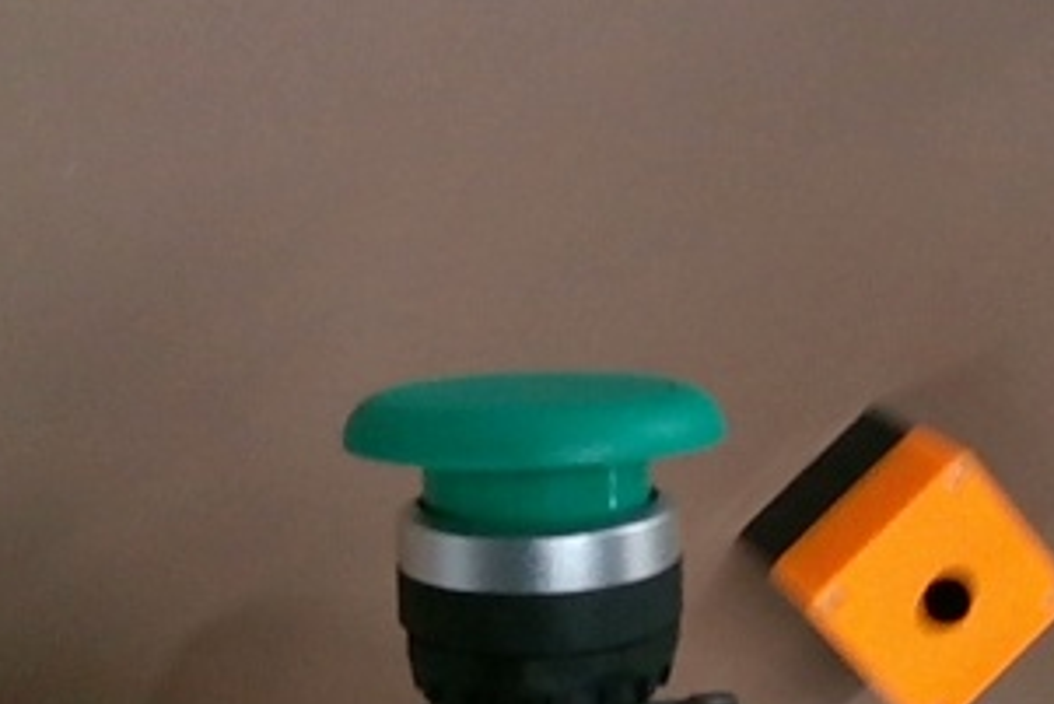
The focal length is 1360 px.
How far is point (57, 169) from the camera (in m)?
0.397
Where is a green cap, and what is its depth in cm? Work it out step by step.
Location: (519, 450)
Edge pixels: (355, 453), (684, 453)
Apparent span = 684 - 355 = 329 px
Physical span ≈ 3.4 cm
Depth = focal length * physical span / apparent span = 1360 * 3.4 / 329 = 14.1 cm
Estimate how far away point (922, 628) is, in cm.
45.8
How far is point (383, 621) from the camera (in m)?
0.464
